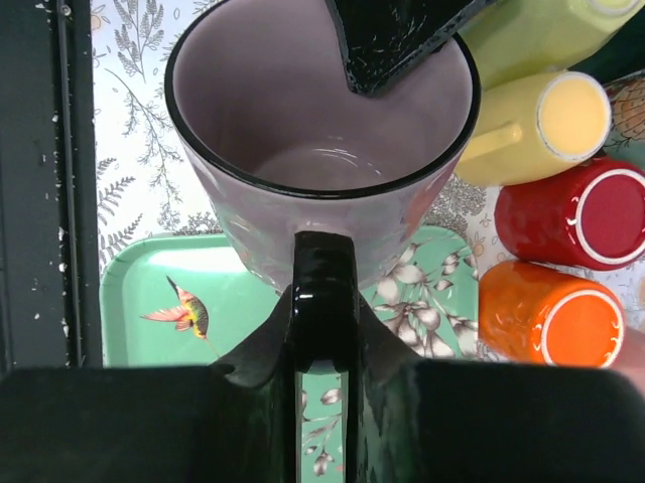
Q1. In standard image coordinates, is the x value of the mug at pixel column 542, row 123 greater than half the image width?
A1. Yes

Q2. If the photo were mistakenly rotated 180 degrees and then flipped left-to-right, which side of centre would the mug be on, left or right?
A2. Right

